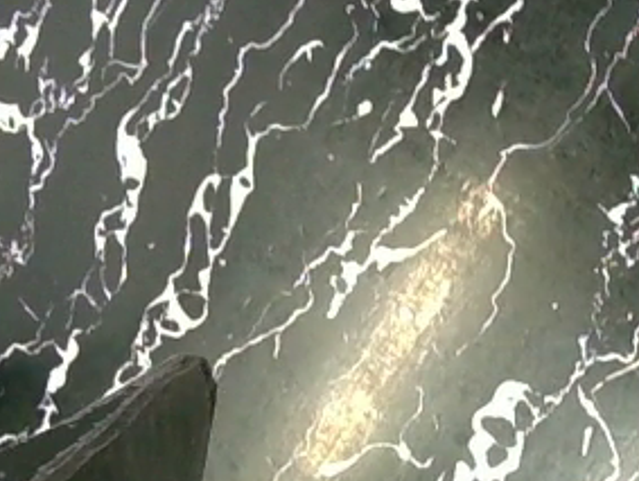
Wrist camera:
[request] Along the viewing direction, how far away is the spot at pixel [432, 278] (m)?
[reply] 0.368 m.
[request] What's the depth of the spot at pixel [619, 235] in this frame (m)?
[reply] 0.334 m.
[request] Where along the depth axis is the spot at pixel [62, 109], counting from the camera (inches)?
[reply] 18.1 in.
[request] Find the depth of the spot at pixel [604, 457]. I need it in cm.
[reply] 33.2 cm.
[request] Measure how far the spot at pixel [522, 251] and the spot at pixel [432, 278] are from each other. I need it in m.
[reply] 0.040 m.
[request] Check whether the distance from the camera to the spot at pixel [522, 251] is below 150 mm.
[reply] No.
